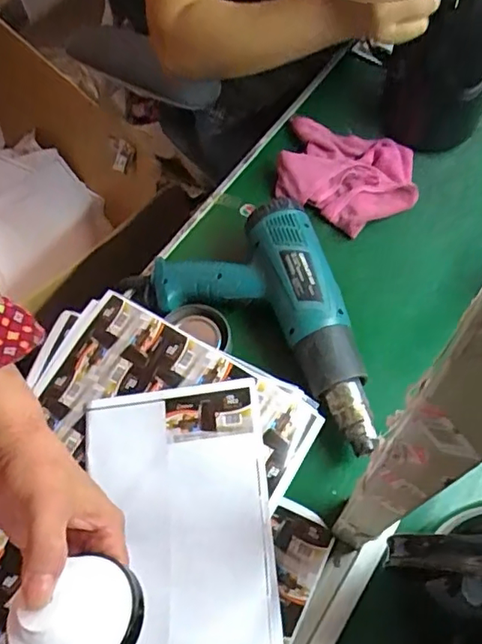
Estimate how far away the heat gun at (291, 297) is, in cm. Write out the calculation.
Edge pixels: (247, 217), (371, 452)
Physical size ~ 26.7 cm
Apparent size = sqrt((371 - 247)**2 + (452 - 217)**2) = 266 px
Focal length ~ 560 px
Depth = focal length * physical size / apparent size = 560 * 26.7 / 266 = 56.2 cm
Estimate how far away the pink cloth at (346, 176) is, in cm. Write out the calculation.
Edge pixels: (276, 164), (417, 201)
Physical size ~ 17.6 cm
Apparent size = sqrt((417 - 276)**2 + (201 - 164)**2) = 146 px
Depth = focal length * physical size / apparent size = 560 * 17.6 / 146 = 67.5 cm
